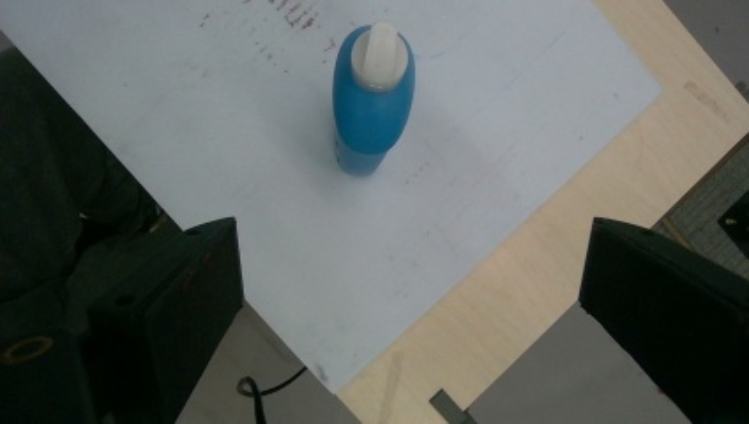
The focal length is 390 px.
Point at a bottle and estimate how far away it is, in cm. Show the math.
Pixel: (371, 99)
Opposite edges: (332, 98), (412, 98)
Span in the image = 412 - 332 = 80 px
Actual span ~ 5.0 cm
Distance = focal length * actual span / span in the image = 390 * 5.0 / 80 = 24.4 cm
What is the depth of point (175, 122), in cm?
39.4
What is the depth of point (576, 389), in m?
1.152
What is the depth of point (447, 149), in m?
0.415
